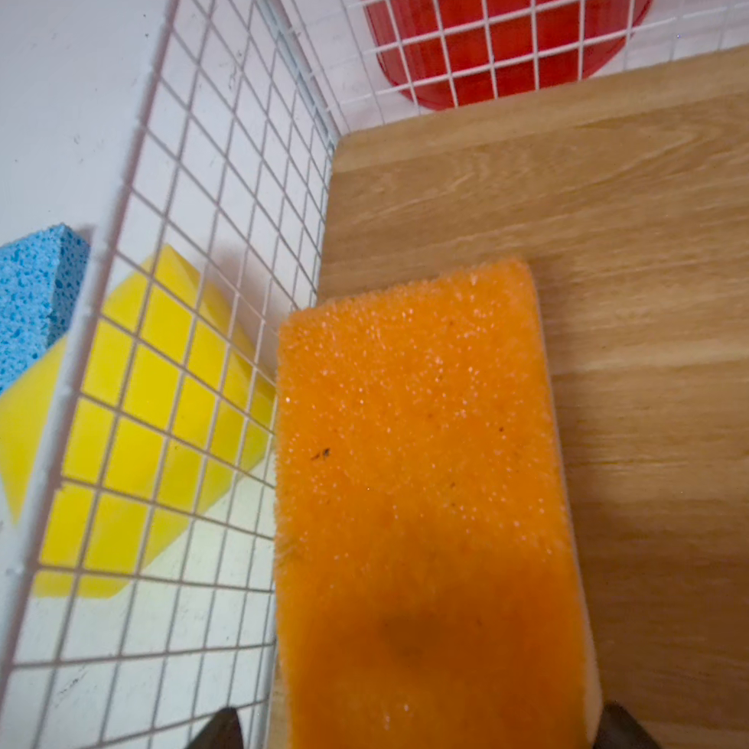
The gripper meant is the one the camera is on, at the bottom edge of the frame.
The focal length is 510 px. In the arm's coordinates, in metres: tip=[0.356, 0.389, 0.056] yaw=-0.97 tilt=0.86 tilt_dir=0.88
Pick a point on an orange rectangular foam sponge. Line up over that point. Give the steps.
Orange rectangular foam sponge: pixel (432, 613)
Where the gripper would land: (414, 730)
Error right in the picture ≈ 0.004 m
Error up in the picture ≈ 0.020 m
Picture right, in the arm's axes = (cos(yaw), sin(yaw)) = (cos(-0.97), sin(-0.97)) = (0.565, -0.825)
Picture up, in the arm's axes = (-sin(yaw), cos(yaw)) = (0.825, 0.565)
Move = error right · picture right + error up · picture up = 0.004 · (0.565, -0.825) + 0.020 · (0.825, 0.565) = (0.019, 0.008) m
New position = tip + move = (0.356, 0.389) + (0.019, 0.008) = (0.375, 0.397) m
Length of the move = √(0.019² + 0.008²) = 0.021 m
Lined up before moving (within 0.02 m)? 0.021 ≥ 0.02, so no
